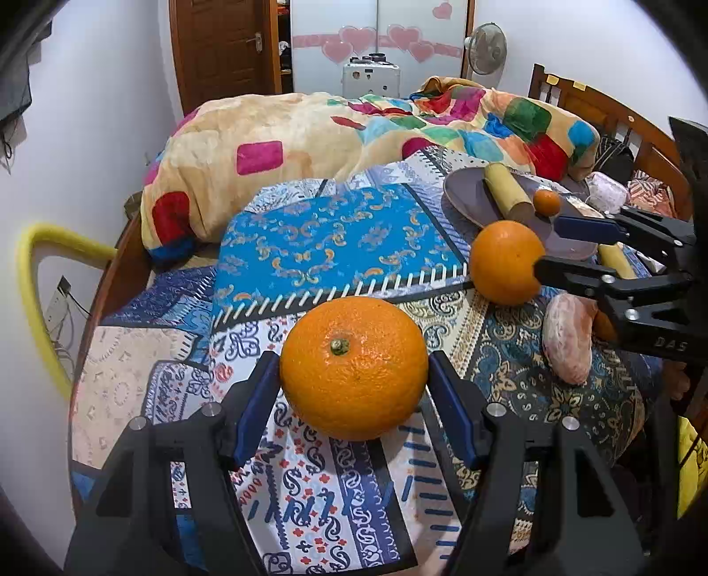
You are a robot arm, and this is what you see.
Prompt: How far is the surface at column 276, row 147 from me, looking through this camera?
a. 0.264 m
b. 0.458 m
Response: b

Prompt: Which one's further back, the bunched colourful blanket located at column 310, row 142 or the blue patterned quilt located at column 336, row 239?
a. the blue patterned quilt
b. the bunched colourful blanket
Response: b

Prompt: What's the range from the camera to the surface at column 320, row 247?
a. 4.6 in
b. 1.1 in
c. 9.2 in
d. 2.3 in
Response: c

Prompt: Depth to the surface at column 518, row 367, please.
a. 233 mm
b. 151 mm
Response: b

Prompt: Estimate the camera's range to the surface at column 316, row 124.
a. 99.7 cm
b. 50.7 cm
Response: b

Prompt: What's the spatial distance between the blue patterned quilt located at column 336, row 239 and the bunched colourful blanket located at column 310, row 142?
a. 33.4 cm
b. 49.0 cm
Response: a

